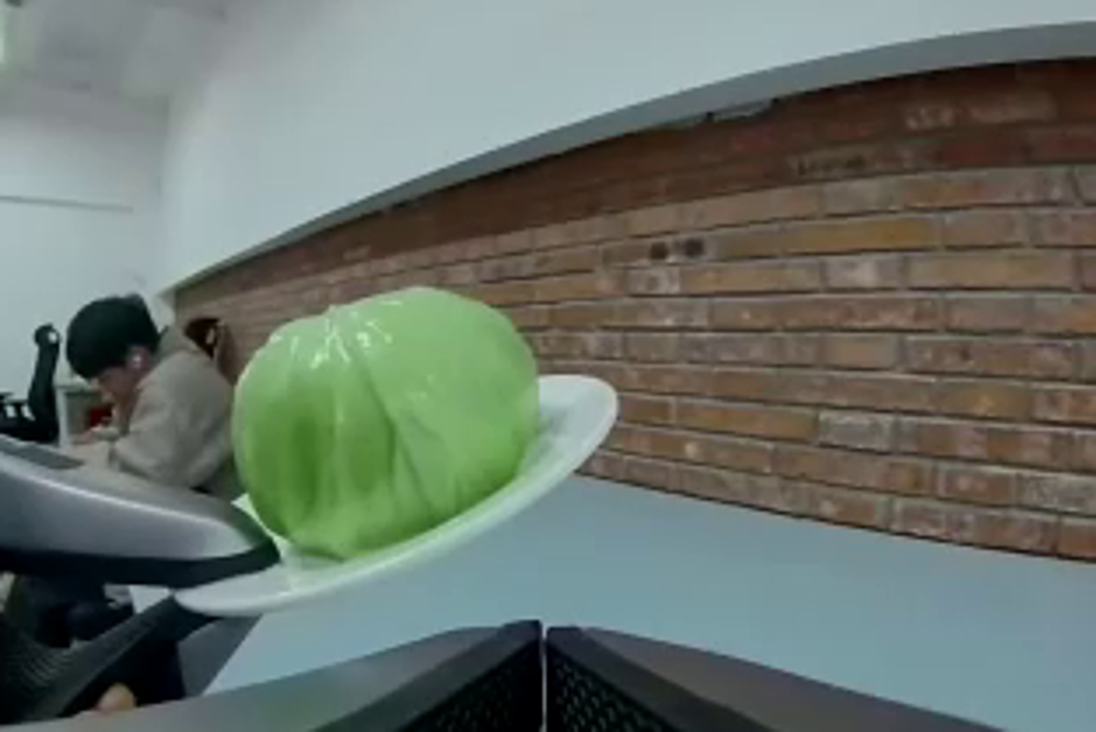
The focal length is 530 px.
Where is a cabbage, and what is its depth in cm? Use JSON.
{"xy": [379, 418], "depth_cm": 10.6}
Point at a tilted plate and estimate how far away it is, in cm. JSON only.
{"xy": [548, 425], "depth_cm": 14.0}
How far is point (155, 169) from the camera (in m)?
3.40
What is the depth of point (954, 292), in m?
0.61
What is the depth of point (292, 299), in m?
2.01
